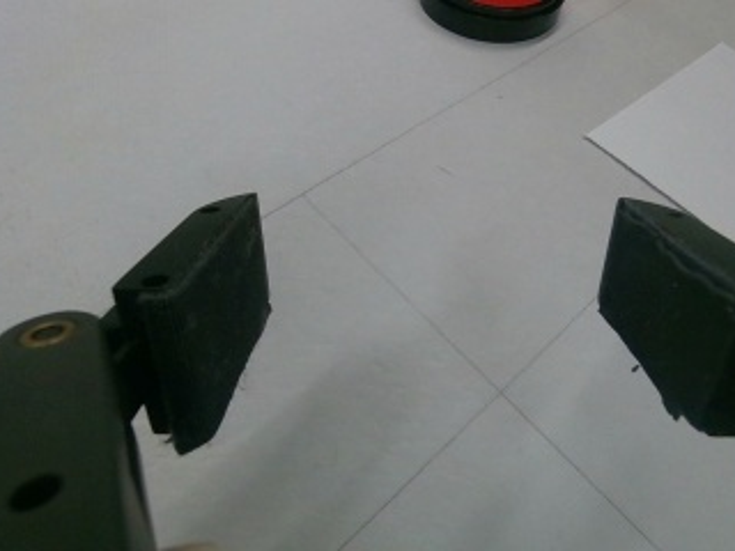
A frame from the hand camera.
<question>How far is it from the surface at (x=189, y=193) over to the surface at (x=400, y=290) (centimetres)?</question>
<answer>7.8 cm</answer>
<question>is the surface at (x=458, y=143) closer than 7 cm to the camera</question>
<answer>no</answer>
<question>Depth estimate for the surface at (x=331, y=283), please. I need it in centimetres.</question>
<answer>15.0 cm</answer>
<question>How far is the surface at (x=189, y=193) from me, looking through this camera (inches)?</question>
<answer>6.6 in</answer>
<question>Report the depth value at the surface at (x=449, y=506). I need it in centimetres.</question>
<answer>11.8 cm</answer>
